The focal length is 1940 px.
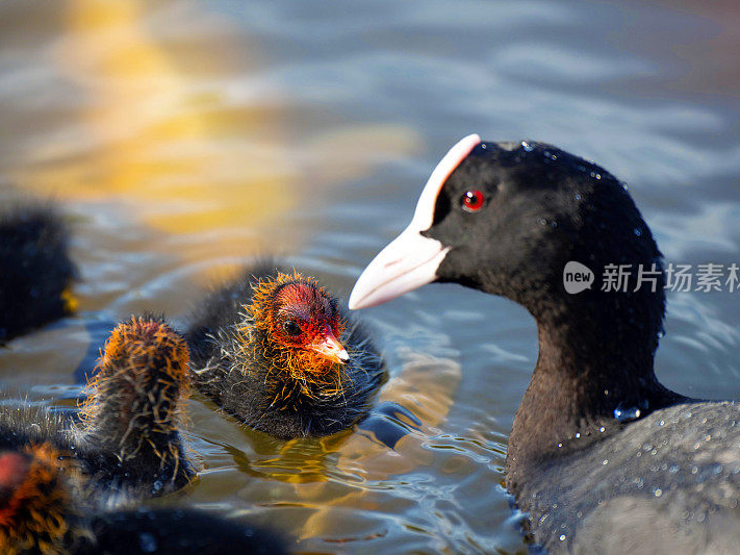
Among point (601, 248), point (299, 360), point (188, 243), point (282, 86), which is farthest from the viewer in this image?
point (282, 86)

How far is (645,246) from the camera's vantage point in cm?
647

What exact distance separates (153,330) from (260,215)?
4585 millimetres

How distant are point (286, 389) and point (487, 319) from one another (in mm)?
2062

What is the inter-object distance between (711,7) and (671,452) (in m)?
9.39

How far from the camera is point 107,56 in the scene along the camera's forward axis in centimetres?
1392

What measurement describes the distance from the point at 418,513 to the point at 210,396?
166cm

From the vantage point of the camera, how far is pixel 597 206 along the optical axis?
20.7 feet

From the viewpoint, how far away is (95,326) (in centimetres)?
940

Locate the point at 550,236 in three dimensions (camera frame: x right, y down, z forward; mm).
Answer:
(588, -133, 6334)

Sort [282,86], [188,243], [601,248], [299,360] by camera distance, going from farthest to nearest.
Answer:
1. [282,86]
2. [188,243]
3. [299,360]
4. [601,248]

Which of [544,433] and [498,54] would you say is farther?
[498,54]

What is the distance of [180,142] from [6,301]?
367 centimetres

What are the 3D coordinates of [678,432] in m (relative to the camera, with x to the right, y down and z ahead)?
(1.00, 0.50, 6.26)

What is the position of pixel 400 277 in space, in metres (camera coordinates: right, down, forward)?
(0.11, 0.00, 6.77)

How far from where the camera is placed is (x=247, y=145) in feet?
40.9

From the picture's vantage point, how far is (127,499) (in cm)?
651

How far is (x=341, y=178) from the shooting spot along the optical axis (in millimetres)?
11852

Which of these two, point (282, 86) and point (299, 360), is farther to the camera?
point (282, 86)

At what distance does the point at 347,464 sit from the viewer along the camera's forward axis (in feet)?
25.7

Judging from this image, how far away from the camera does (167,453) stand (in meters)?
6.86

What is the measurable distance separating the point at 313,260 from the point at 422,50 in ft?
12.8

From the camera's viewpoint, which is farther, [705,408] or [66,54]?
[66,54]
